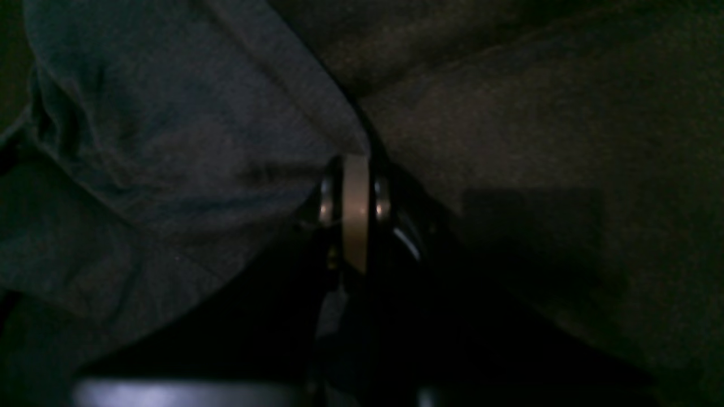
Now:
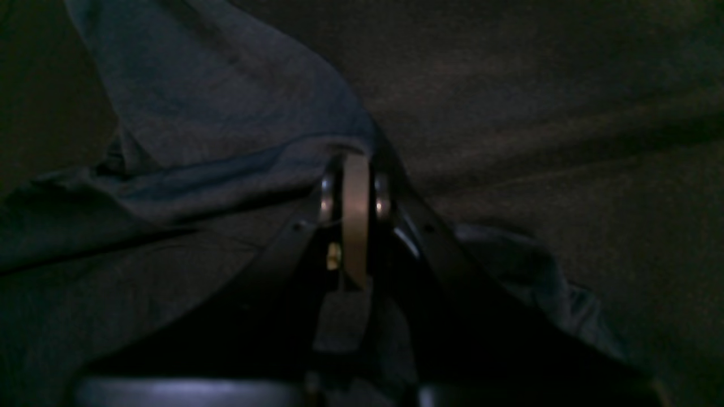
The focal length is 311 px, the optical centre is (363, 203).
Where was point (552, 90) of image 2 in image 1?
out of view
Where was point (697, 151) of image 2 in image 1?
out of view
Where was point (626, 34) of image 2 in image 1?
out of view
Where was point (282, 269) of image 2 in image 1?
on the gripper
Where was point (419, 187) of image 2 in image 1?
[400, 65]
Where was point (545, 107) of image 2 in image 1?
out of view
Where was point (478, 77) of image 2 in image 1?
out of view
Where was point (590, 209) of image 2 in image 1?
[663, 61]
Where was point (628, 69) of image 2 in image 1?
out of view
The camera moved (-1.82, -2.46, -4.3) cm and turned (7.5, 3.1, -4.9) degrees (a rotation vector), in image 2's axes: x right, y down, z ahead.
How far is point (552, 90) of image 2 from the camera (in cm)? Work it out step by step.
Same point in image 1: out of view, so can't triangulate
Depth by eye ≈ 14.8 cm
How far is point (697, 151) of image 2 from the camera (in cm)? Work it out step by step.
Same point in image 1: out of view, so can't triangulate
Depth by eye ≈ 13.3 cm
